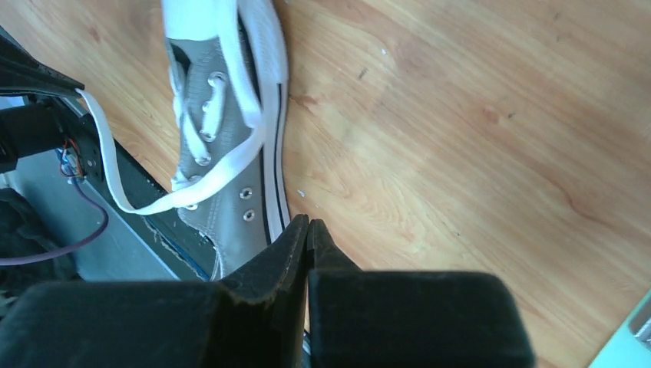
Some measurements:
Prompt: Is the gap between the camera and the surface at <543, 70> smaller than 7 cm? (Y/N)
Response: N

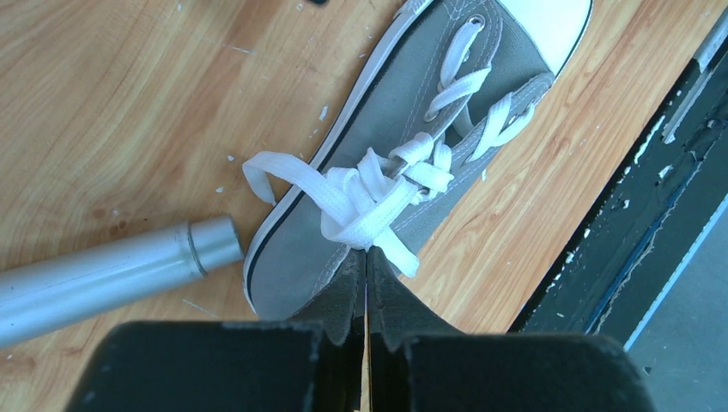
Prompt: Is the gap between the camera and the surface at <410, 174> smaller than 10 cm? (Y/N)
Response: N

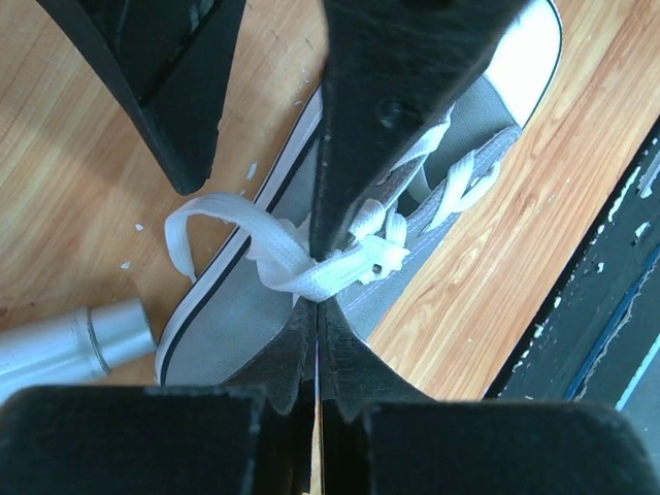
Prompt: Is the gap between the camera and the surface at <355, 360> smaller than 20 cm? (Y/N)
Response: Y

